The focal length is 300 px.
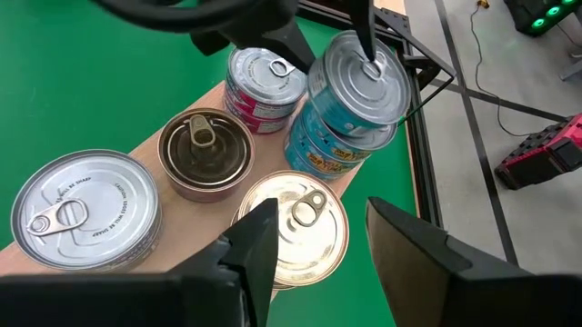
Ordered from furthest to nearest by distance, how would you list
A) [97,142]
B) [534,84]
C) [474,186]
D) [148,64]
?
[534,84] → [474,186] → [148,64] → [97,142]

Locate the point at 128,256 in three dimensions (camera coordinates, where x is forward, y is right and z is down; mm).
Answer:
(209, -114, 65)

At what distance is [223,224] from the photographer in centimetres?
29.3

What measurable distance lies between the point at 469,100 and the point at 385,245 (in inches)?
99.30

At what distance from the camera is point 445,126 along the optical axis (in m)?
1.968

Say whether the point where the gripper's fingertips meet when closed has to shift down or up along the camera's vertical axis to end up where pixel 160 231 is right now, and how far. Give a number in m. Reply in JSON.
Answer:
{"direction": "down", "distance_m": 0.039}

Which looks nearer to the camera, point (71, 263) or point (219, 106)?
point (71, 263)

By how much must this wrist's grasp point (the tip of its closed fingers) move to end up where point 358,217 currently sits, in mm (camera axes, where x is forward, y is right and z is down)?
(288, 81, 53)

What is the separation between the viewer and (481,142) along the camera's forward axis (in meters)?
2.010

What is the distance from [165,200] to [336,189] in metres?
0.182

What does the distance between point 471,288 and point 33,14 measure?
53.9 centimetres

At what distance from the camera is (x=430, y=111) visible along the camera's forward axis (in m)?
2.002

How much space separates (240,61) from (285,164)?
0.123m

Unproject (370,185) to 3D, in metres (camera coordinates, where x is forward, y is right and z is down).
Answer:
(0.428, 0.115, 0.031)

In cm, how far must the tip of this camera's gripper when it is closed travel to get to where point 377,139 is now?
16.4

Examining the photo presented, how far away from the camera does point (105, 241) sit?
7.83 inches

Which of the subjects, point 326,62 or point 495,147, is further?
point 495,147

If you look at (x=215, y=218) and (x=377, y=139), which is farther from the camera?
(x=215, y=218)

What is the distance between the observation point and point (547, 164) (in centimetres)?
160.2

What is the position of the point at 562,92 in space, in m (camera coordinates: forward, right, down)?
(2.688, 2.482, -0.655)

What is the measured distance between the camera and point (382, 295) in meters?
0.361

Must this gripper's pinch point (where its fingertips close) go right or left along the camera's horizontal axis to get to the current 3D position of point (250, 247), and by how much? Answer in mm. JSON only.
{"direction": "left", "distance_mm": 20}

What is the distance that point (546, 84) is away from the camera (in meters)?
2.680

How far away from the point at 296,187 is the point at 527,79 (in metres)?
3.268

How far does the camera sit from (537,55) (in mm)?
2889

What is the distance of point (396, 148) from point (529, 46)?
348.1 centimetres

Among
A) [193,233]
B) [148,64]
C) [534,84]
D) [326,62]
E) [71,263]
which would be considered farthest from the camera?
[534,84]
